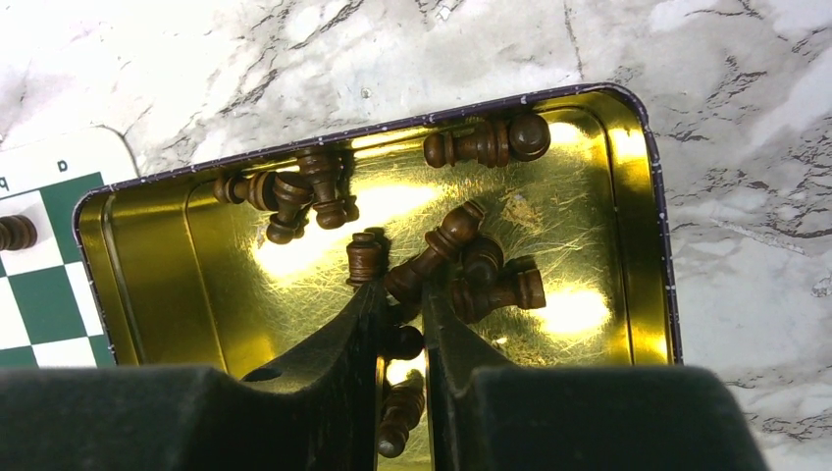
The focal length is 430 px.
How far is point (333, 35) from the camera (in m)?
0.160
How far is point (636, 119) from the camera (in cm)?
10.1
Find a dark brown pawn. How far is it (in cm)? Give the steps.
Pixel: (445, 239)
Opposite edges: (394, 297), (481, 208)
Size in pixels = sqrt((481 - 394)^2 + (297 - 208)^2) = 124 px
Real size ≈ 4.5 cm
Depth = focal length * real size / size in pixels = 430 * 4.5 / 124 = 15.6 cm
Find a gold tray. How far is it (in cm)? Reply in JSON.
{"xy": [215, 296], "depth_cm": 18.6}
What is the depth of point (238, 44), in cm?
16.8
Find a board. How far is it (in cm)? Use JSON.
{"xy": [53, 336], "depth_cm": 21.3}
